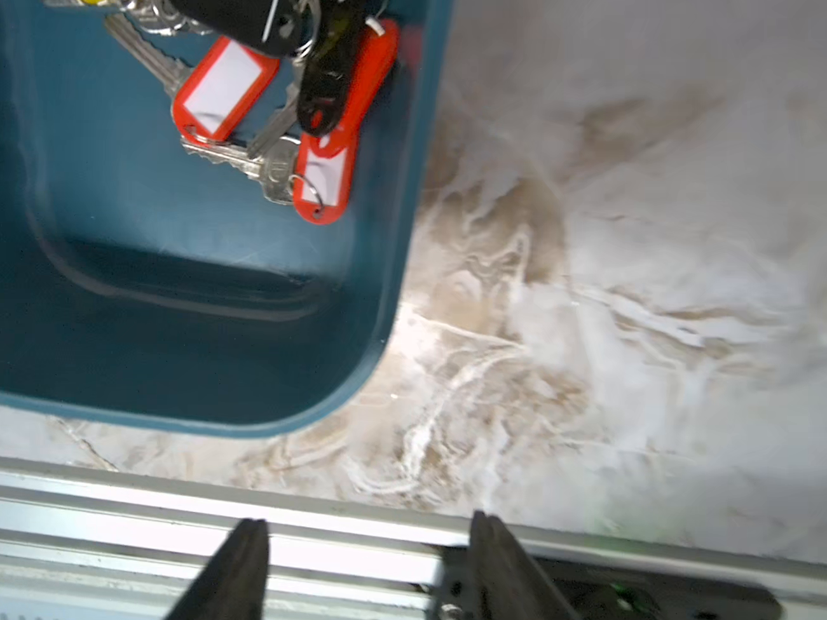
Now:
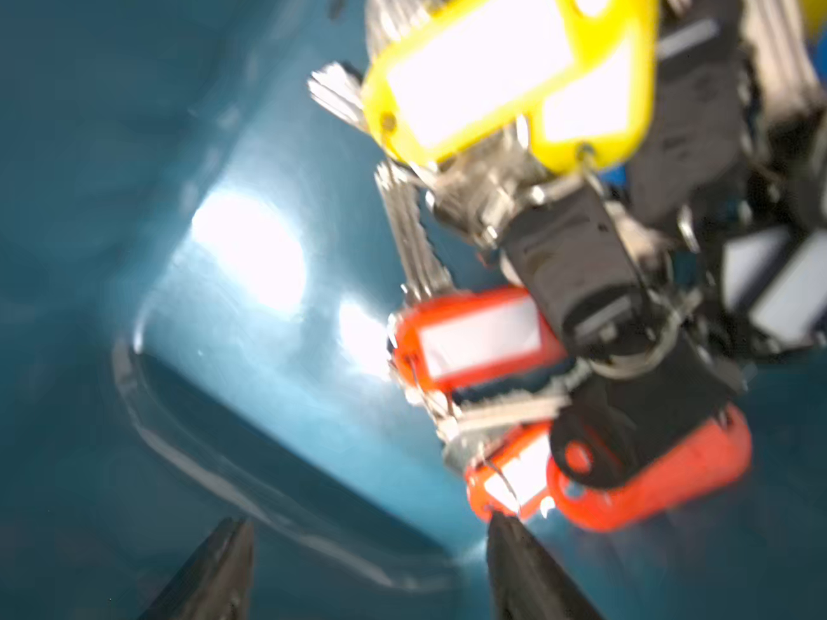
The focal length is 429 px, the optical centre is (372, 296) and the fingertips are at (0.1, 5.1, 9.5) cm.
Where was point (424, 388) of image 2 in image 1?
[214, 144]
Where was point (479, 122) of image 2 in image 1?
out of view
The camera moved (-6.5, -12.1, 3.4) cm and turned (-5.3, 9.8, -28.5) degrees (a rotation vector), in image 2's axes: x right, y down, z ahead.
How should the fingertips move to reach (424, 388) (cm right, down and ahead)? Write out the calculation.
Match in image 1: (214, 144)
Lens distortion: small
With the camera's turn undone = (214, 144) rotated by (5.3, -9.8, 28.5) degrees = (234, 3)
Disparity in y = 3 - 388 = -385 px
Pixels from centre = 3 - 296 = -293 px
Depth = (focal length * move down - pixels from centre * move ahead) / disparity = (429 * (-12.1) - (-293) * 3.4) / (-385) = (-5190.9 - (-996.2)) / (-385) = -4194.7 / (-385) = 10.9 cm
Right of the camera = (x - centre x) * depth / focal length = (424 - 372) * 10.9 / 429 = 1.3 cm
Down from the camera = (y - centre y) * depth / focal length = (388 - 296) * 10.9 / 429 = 2.3 cm
Offset = (right, down, depth) - fingertips = (1.3, 2.3, 10.9) - (0.1, 5.1, 9.5) = (1.2, -2.8, 1.4) cm
Between the fingers? no
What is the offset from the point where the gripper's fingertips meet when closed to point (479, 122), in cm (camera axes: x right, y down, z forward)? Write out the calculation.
Match in image 1: out of view, so can't triangulate
Depth by eye ≈ 8.4 cm
Right of the camera ≈ 2.1 cm
Down from the camera ≈ -3.2 cm
Offset = (right, down, depth) - fingertips = (2.1, -3.2, 8.4) - (0.1, 5.1, 9.5) = (2.0, -8.3, -1.1) cm
Between the fingers? no
